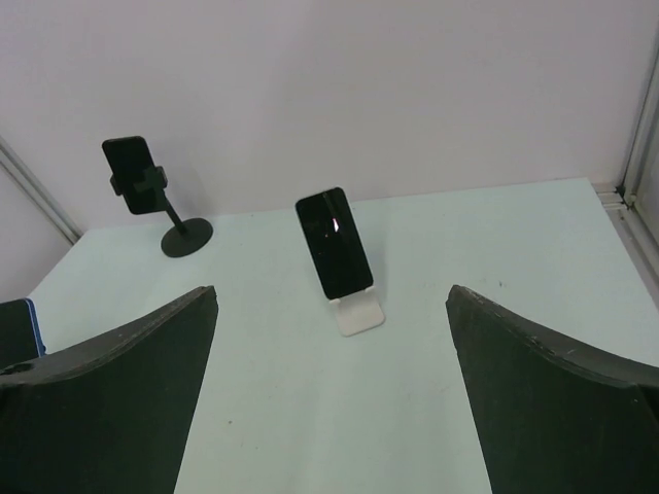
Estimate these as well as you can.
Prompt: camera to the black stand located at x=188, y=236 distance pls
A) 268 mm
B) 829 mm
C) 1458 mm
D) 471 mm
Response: B

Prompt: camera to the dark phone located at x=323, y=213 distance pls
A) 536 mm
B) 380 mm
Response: A

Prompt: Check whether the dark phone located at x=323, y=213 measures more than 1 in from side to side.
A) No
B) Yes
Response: B

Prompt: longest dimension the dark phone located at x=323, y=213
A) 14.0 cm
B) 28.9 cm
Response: A

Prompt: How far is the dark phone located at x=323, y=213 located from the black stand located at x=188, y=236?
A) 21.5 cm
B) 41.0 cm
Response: B

